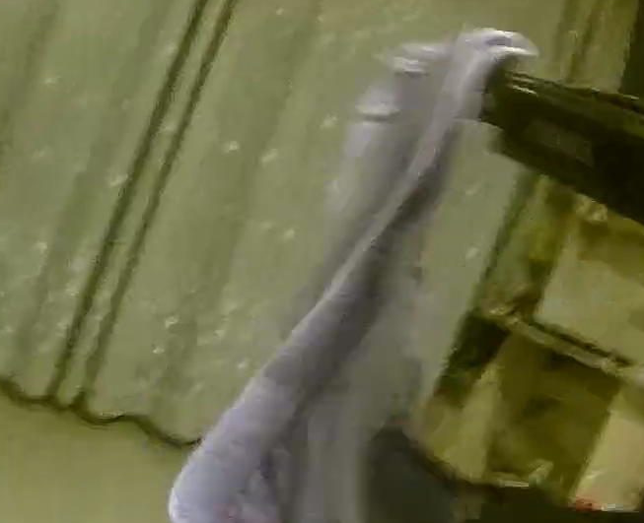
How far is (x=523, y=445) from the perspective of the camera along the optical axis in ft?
7.597

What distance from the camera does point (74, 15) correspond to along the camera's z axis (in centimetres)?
181.8

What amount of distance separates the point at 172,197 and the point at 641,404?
143.5 cm

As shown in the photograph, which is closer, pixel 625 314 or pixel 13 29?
pixel 13 29

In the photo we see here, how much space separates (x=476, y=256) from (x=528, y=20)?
0.830 m

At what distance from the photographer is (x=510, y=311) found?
2526 mm

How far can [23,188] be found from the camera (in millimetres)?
1837

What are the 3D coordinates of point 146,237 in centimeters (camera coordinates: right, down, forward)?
(-47.5, -6.5, 196.8)

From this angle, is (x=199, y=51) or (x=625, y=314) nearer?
(x=199, y=51)

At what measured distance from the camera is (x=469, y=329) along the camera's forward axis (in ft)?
8.305

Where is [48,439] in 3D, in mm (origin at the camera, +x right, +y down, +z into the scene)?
(-677, 455, 1731)

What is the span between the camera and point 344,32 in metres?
2.127

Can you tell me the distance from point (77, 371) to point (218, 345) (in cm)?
41.4

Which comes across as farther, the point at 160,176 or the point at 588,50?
the point at 588,50

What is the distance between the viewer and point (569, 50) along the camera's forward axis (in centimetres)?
249.3

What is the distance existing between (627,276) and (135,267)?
5.274 feet

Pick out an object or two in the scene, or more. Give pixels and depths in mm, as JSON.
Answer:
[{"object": "long pale curtain", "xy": [143, 18], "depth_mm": 1894}]

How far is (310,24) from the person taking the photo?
6.822 feet
